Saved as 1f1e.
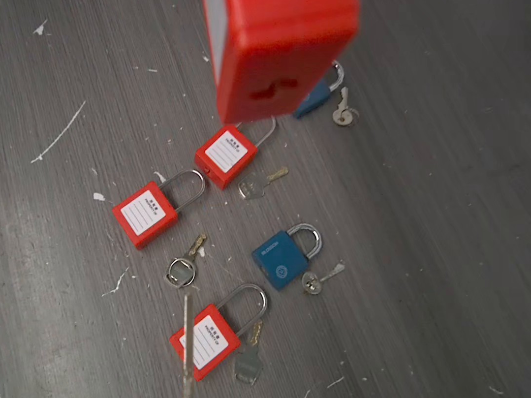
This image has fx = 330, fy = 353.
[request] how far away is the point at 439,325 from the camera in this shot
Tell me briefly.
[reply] 325 millimetres or so.
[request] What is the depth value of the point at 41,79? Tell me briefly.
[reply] Approximately 310 millimetres.
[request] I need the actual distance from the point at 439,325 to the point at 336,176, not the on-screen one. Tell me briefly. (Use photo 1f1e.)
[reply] approx 153 millimetres
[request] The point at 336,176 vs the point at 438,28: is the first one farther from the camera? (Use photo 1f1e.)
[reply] no
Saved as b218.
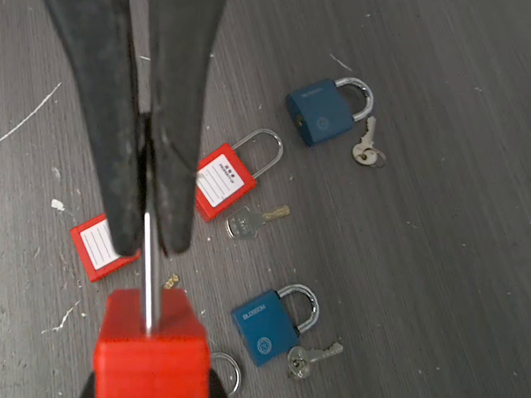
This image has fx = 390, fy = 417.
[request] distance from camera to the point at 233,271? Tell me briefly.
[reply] Estimated at 305 millimetres.
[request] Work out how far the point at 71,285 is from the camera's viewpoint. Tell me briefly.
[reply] I'd estimate 263 millimetres.
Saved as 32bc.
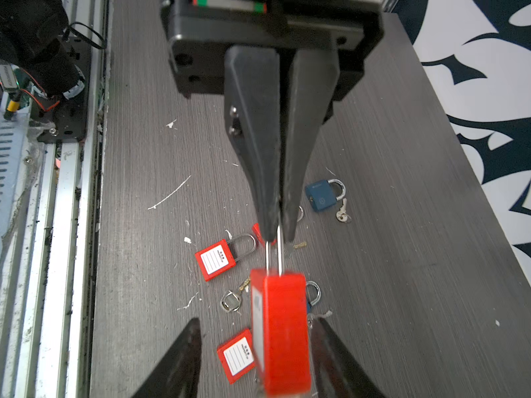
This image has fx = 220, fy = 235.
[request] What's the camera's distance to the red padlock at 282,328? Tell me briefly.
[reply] I'd say 96 millimetres.
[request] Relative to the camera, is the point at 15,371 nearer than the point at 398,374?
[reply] yes
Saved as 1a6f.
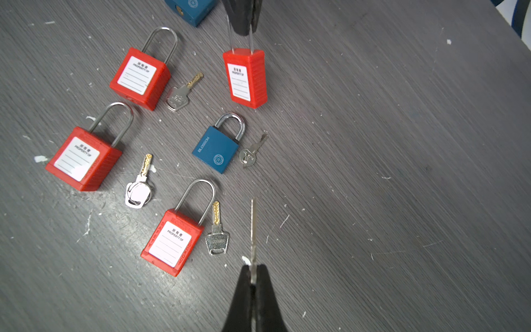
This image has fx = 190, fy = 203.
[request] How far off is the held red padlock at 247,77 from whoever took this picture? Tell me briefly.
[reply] It's 174 millimetres away.
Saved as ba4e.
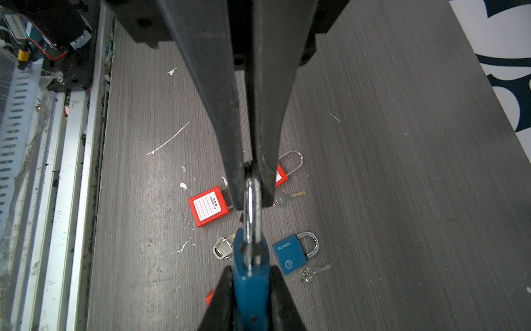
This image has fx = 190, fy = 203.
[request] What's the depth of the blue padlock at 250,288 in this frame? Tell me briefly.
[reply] Roughly 69 millimetres.
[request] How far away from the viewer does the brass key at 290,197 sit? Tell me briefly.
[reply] Approximately 289 millimetres.
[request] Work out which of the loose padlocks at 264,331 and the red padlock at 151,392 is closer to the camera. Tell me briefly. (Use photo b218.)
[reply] That's the red padlock.
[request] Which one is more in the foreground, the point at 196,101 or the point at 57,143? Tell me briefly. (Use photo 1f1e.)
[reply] The point at 57,143, it seems.
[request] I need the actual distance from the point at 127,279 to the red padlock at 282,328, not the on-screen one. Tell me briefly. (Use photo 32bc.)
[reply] It comes to 277 millimetres.
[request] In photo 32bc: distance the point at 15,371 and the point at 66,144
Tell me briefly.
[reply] They're about 278 millimetres apart.
